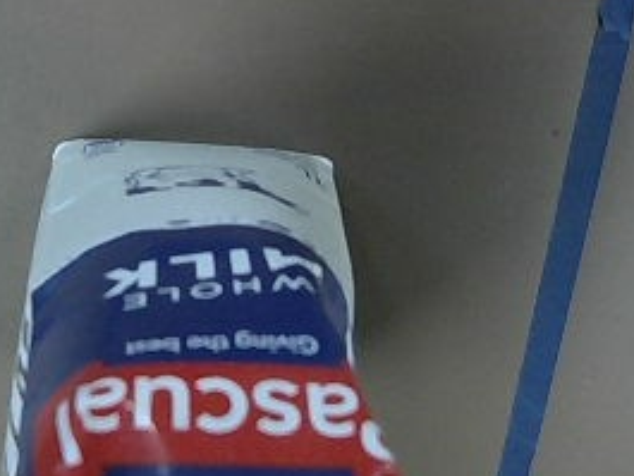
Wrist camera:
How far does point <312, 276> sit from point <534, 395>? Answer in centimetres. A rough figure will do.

18 centimetres

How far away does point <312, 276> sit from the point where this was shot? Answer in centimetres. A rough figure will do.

17 centimetres

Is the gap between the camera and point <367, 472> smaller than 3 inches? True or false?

false

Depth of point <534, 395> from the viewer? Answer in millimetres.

335 millimetres

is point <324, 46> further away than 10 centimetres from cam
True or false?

true

